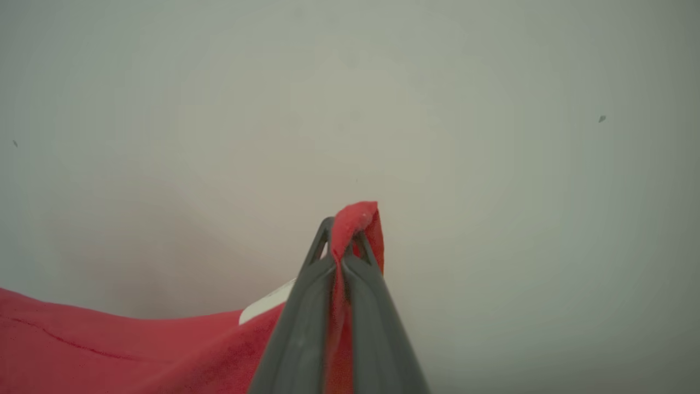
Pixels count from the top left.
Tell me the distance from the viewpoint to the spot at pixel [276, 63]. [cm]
Around 22.3 centimeters

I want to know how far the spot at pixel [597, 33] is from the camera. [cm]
Around 19.7 centimeters

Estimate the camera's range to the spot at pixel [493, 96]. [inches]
Around 8.6 inches

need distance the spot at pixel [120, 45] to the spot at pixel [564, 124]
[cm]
Around 39.3 centimeters

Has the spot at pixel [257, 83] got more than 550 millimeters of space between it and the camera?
No

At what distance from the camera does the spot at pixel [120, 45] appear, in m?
Around 0.228 meters

